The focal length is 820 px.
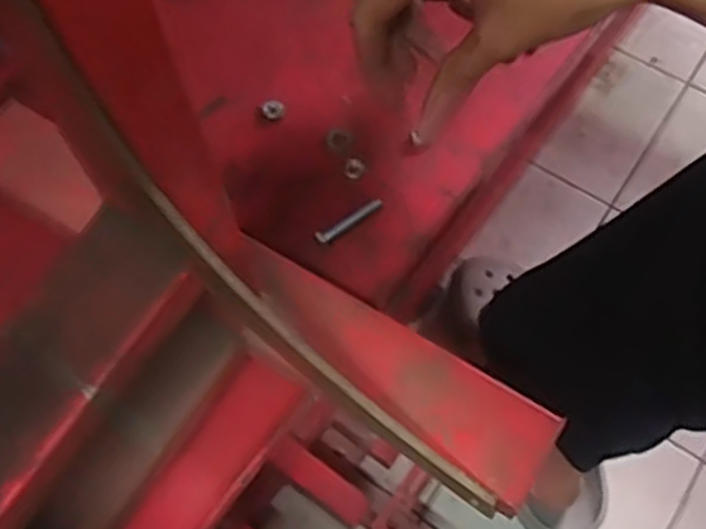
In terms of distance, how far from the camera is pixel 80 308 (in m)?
0.254

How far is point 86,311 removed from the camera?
0.254 metres

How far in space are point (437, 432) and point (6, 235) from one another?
229mm

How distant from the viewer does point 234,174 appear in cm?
40.3

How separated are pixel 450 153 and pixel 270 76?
10.5 centimetres

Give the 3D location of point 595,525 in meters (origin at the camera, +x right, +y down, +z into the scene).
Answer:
(0.218, 0.234, 0.753)

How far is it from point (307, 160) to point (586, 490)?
489mm

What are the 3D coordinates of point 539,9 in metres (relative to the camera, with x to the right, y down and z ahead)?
(0.073, -0.100, 0.318)

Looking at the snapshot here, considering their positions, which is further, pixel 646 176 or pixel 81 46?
pixel 646 176

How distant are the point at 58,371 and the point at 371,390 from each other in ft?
0.402

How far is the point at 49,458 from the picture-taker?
0.240 meters

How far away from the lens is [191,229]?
0.758 feet

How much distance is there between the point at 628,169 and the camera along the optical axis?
0.949 meters

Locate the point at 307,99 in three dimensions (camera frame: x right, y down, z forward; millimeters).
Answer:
(-24, -86, 423)

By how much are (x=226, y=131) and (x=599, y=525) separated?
0.540 metres

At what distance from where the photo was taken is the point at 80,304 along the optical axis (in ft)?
0.836

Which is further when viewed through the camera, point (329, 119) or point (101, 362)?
point (329, 119)

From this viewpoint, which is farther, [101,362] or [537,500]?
[537,500]

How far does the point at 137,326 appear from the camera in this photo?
0.252 meters

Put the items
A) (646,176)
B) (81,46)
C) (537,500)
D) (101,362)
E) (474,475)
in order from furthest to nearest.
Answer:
(646,176) → (537,500) → (474,475) → (101,362) → (81,46)

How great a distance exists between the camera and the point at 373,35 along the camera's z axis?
35.4 cm

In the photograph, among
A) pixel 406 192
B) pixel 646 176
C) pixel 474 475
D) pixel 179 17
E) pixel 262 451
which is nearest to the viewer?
pixel 474 475

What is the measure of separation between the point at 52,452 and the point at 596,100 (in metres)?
0.865
